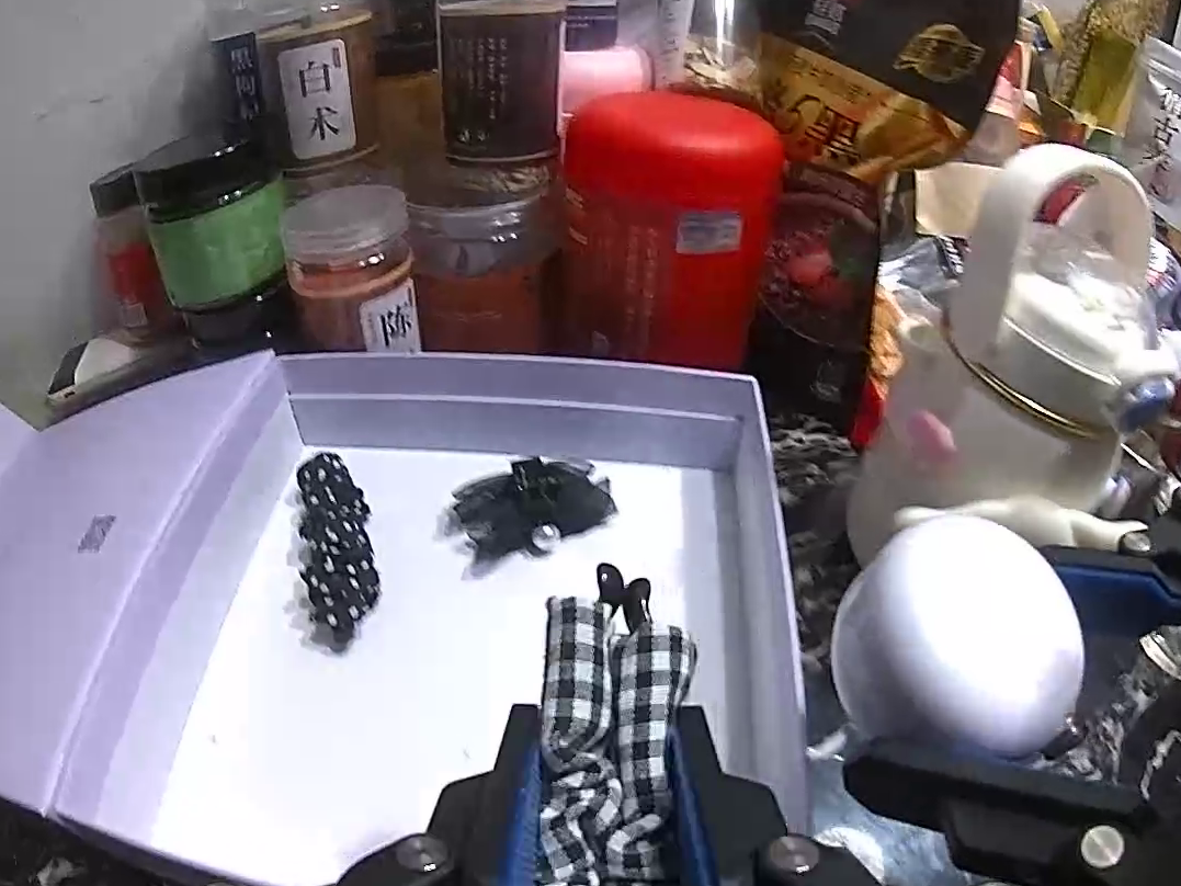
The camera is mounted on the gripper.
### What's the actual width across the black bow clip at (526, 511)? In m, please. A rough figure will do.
0.04 metres

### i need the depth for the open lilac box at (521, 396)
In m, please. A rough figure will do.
0.30 metres

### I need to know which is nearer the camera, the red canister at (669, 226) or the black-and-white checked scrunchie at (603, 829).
The black-and-white checked scrunchie

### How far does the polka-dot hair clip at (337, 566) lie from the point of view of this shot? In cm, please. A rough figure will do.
24 centimetres

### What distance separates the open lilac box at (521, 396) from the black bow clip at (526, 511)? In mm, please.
59 millimetres

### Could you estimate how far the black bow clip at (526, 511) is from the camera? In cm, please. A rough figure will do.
27 centimetres

